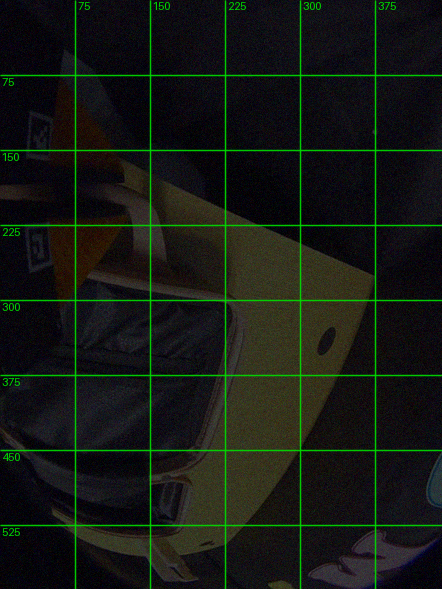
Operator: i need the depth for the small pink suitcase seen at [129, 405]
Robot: 23.2 cm
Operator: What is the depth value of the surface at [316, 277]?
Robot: 39.7 cm
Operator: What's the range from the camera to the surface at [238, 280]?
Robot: 31.4 cm
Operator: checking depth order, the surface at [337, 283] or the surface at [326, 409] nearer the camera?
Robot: the surface at [337, 283]
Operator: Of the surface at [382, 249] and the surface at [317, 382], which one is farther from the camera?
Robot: the surface at [317, 382]
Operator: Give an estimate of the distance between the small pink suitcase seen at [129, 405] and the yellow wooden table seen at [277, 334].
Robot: 24.8 cm
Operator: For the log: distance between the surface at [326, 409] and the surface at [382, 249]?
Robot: 36.7 cm
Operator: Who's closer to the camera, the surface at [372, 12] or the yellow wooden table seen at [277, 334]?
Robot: the surface at [372, 12]
